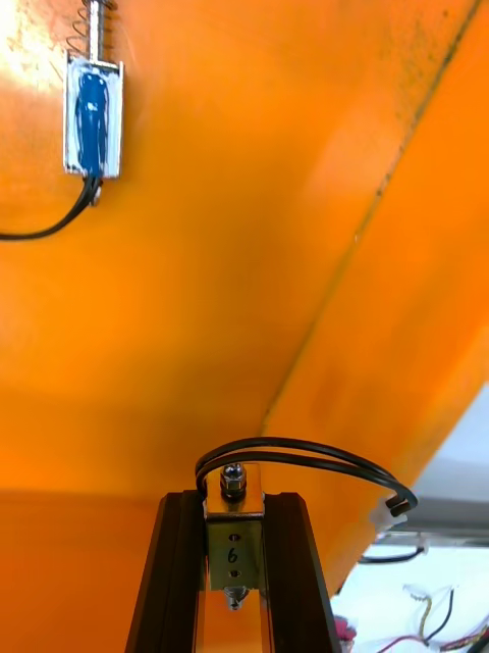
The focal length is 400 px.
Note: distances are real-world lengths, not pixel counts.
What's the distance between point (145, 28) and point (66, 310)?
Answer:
9.4 cm
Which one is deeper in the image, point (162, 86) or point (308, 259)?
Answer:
point (308, 259)
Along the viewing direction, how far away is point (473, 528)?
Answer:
25.9 cm
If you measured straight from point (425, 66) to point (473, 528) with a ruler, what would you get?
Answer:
27.1 cm
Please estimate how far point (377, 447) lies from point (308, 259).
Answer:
7.5 cm
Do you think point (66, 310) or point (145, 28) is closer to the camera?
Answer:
point (145, 28)
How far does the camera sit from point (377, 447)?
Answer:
13.3 cm
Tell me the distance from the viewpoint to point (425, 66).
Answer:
13.9 cm
